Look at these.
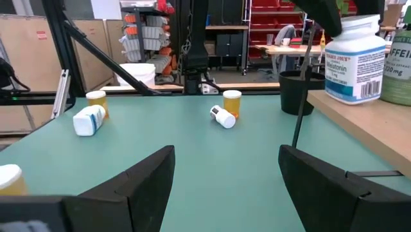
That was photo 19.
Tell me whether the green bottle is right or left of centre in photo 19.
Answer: right
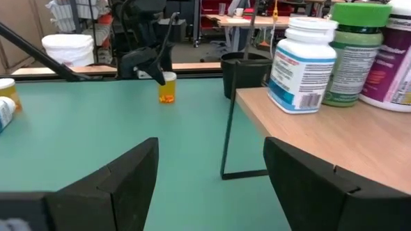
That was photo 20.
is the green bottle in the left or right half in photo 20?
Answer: right
